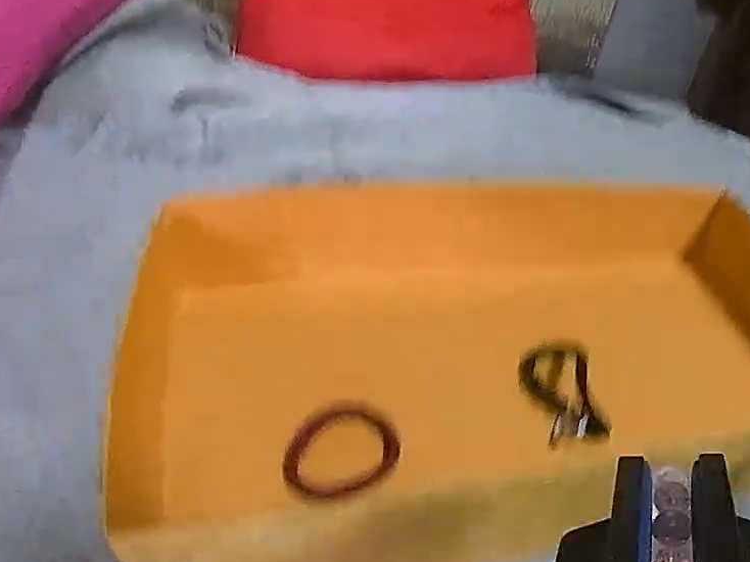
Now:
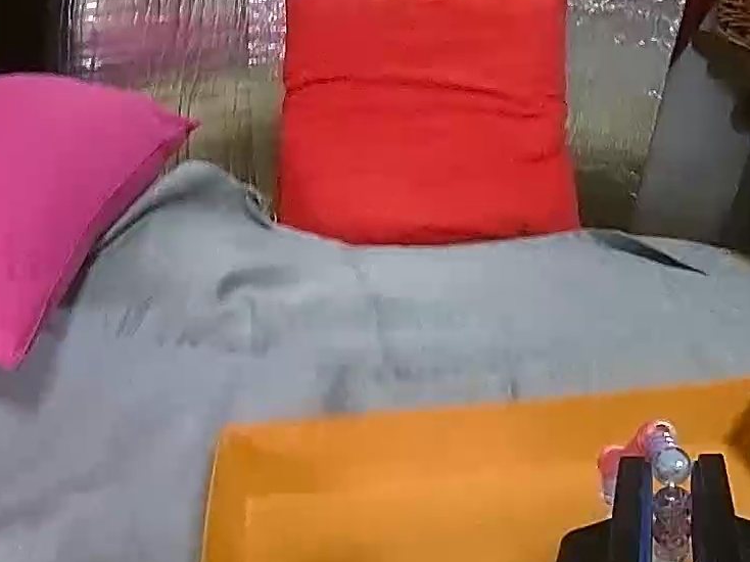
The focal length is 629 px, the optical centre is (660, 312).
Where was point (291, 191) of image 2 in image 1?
[252, 30]
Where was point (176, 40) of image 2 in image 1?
out of view
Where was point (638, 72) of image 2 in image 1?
out of view
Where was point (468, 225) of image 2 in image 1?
[426, 69]
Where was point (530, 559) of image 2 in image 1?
[475, 346]
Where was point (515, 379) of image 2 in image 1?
hidden
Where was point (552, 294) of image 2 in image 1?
[508, 127]
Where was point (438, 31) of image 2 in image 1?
out of view
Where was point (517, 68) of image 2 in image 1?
out of view
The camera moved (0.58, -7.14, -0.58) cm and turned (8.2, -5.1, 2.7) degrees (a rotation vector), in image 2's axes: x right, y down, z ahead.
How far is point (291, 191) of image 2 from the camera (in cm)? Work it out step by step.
Match in image 1: (252, 30)
Lens distortion: too large to triangulate
Depth ≈ 64.2 cm
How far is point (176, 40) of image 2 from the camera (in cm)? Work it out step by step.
Match in image 1: out of view, so can't triangulate
Depth ≈ 62.2 cm
